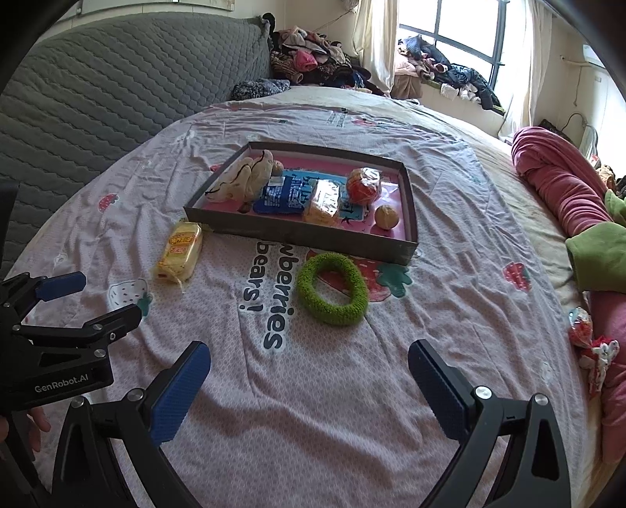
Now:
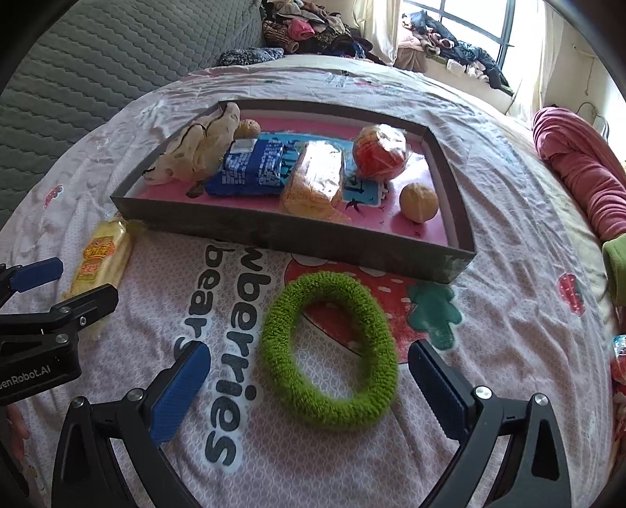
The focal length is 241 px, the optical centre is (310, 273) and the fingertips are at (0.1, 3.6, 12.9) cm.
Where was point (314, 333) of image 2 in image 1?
[324, 285]
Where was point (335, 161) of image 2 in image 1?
[335, 193]
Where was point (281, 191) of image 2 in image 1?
[303, 211]
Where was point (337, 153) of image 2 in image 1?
[336, 188]
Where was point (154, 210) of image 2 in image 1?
[222, 218]
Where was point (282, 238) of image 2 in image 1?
[303, 238]
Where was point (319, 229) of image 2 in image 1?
[325, 233]
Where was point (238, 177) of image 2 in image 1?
[275, 202]
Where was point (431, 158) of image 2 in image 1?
[402, 186]
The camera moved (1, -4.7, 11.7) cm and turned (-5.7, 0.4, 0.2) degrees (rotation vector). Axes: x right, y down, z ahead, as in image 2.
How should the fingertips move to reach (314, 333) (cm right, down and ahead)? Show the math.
In image 1: (324, 285)
Lens distortion: small
Corrected for the turn = (324, 285) rotated by (5.7, -0.4, -0.2) degrees = (322, 261)
Disparity in y = 261 − 333 = -72 px
Pixels from centre = 261 − 273 = -12 px
Depth = (focal length × move down − pixels from centre × move ahead) / disparity = (241 × (-4.7) − (-12) × 11.7) / (-72) = (-1132.7 − (-140.4)) / (-72) = -992.3 / (-72) = 13.8 cm
Right of the camera = (x − centre x) × depth / focal length = (314 − 310) × 13.8 / 241 = 0.2 cm
Down from the camera = (y − centre y) × depth / focal length = (333 − 273) × 13.8 / 241 = 3.4 cm
Offset = (right, down, depth) − fingertips = (0.2, 3.4, 13.8) − (0.1, 3.6, 12.9) = (0.1, -0.2, 0.9) cm
Between the fingers? maybe
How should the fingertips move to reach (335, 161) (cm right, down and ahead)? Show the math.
In image 1: (335, 193)
Lens distortion: small
Corrected for the turn = (335, 193) rotated by (5.7, -0.4, -0.2) degrees = (334, 165)
Disparity in y = 165 − 161 = 4 px, too small to triangulate
Estimated depth ≈ 18.1 cm
Right of the camera ≈ 2.0 cm
Down from the camera ≈ -9.1 cm
Offset = (right, down, depth) − fingertips = (2.0, -9.1, 18.1) − (0.1, 3.6, 12.9) = (1.9, -12.7, 5.2) cm
Between the fingers? no
